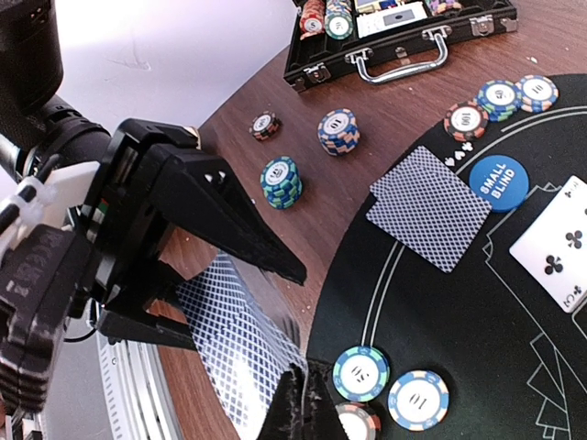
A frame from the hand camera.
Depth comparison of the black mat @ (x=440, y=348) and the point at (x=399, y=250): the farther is the point at (x=399, y=250).
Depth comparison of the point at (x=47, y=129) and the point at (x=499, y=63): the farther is the point at (x=499, y=63).
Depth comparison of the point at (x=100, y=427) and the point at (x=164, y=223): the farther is the point at (x=100, y=427).
